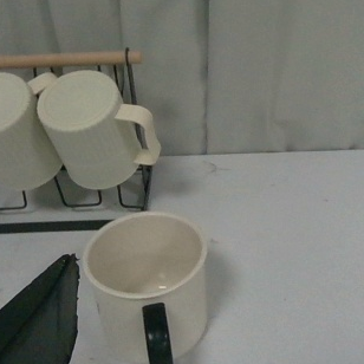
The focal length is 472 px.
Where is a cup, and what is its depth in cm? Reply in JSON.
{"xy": [148, 282], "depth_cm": 44.1}
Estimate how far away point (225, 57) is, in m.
0.539
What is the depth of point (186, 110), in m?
0.590
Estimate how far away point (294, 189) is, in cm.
56.7
